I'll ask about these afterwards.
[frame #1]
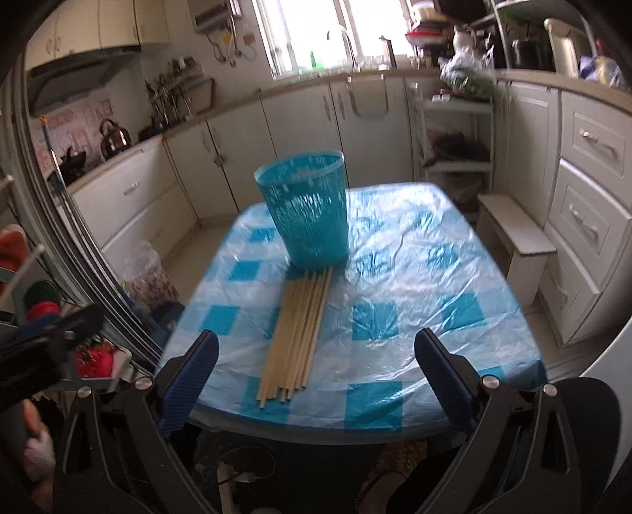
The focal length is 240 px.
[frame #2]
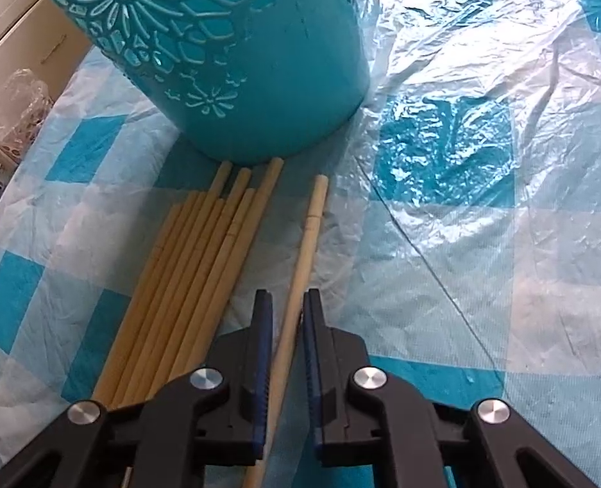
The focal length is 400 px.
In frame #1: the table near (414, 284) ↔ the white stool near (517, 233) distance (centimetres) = 57.6
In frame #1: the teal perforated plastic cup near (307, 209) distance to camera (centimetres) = 30.4
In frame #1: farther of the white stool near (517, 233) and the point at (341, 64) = point at (341, 64)
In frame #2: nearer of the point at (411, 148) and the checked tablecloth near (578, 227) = checked tablecloth near (578, 227)
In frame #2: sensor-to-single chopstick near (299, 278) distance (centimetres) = 13.7
